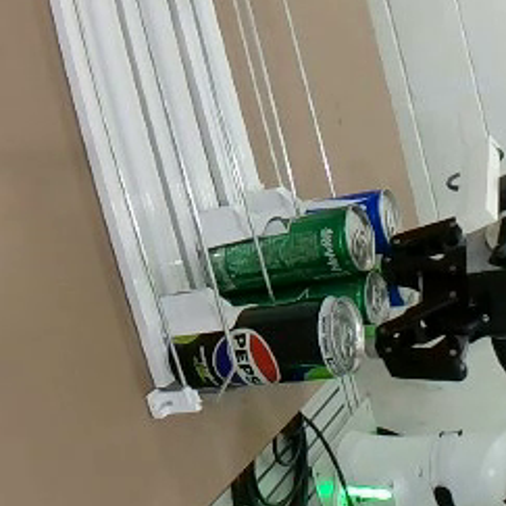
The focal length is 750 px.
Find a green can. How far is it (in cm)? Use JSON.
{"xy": [327, 244], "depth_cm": 54.1}
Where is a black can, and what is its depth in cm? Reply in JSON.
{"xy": [309, 340], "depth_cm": 48.5}
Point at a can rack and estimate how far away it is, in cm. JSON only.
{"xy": [146, 42], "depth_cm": 56.3}
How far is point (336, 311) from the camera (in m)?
0.50
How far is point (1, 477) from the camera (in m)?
0.39
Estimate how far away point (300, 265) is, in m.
0.55
